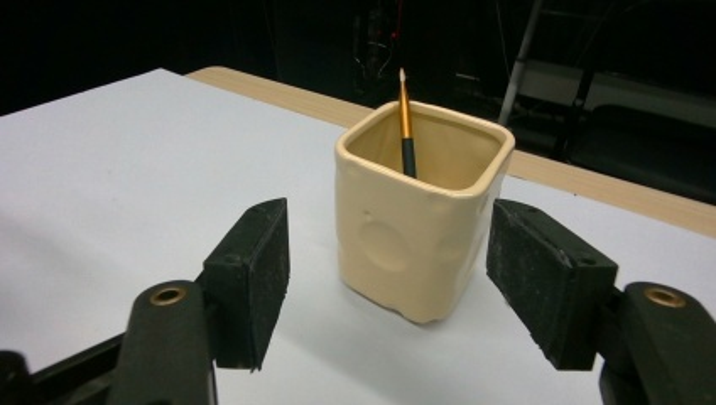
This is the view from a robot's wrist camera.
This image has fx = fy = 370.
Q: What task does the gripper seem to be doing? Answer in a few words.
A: Possibly reaching to grasp the cup
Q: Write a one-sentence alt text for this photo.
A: A robot gripper's two dark fingers are open on either side of a cream-coloured cup holding a thin brush on a white-covered table.
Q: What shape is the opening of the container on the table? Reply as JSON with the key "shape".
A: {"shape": "rounded square"}
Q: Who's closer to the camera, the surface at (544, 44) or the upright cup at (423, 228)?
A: The upright cup at (423, 228).
